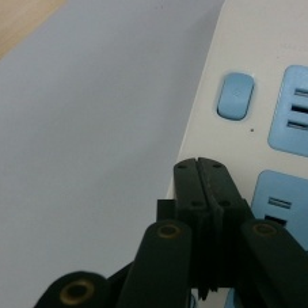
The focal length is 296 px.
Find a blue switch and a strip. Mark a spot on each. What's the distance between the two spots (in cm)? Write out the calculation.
Blue switch: pixel (235, 95), depth ≈ 11.4 cm
Strip: pixel (293, 46), depth ≈ 11.5 cm
Gap in the image plane ≈ 3.0 cm
Depth gap = 11.5 − 11.4 = 0.1 cm
Straight-line distance = √(gap in the image plane² + depth gap²) = √(3.0² + 0.1²) = 3.0 cm
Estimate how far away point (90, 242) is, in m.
0.147
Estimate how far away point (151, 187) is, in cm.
14.7
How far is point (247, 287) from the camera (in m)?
0.069
